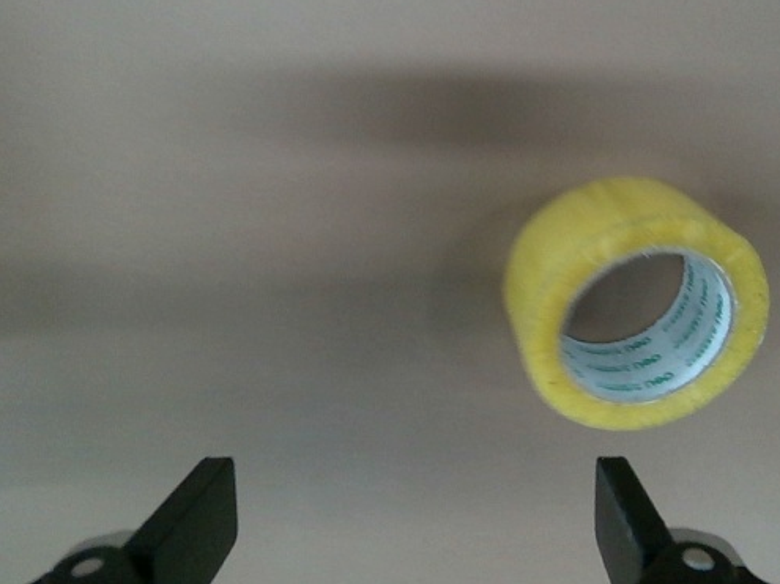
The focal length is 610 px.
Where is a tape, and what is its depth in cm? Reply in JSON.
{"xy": [648, 378], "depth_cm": 29.1}
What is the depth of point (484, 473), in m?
0.35
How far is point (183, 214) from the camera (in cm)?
26.7
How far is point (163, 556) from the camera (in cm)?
11.5
